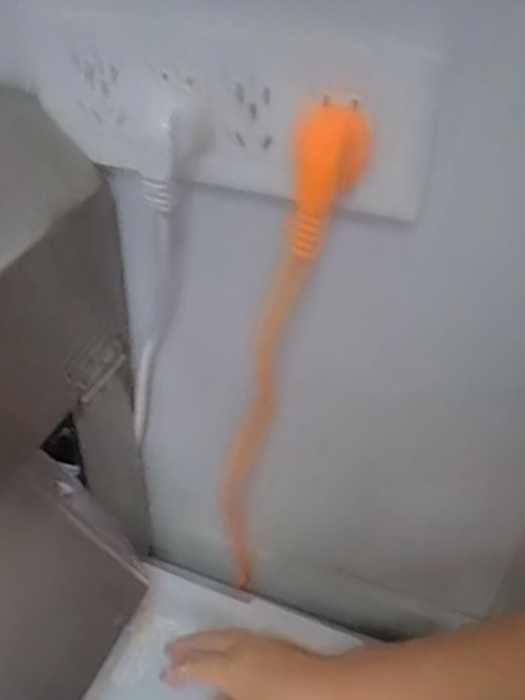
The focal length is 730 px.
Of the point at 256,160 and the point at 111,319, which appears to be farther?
the point at 111,319

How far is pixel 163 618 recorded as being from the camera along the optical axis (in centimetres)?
56.0

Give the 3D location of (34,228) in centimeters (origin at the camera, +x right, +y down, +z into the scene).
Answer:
(-11.5, -6.1, 36.4)

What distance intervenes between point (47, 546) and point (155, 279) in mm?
190

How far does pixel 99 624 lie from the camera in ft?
1.568

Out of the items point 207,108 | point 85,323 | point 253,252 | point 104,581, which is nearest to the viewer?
point 207,108

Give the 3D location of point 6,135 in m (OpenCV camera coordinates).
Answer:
(-0.125, -0.104, 0.351)

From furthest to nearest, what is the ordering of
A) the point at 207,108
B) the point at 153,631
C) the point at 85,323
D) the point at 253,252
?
the point at 153,631 > the point at 85,323 > the point at 253,252 > the point at 207,108

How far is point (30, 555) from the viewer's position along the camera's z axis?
1.503ft

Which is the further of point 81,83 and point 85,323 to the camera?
point 85,323

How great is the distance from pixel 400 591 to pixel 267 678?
144 mm

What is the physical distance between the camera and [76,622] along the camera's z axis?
0.469 m

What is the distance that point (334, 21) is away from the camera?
308 millimetres

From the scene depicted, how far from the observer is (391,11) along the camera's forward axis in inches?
11.49

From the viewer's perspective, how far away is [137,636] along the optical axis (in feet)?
1.811

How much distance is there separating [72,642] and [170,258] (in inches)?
10.18

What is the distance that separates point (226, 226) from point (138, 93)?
7.7 centimetres

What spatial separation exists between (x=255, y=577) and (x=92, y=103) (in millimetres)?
394

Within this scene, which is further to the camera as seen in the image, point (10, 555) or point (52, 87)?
point (10, 555)

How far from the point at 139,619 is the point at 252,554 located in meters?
0.102

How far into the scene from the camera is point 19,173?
0.355 metres

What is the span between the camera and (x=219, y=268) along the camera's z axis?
1.304 feet

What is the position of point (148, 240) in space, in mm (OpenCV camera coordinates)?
(-63, -61, 401)
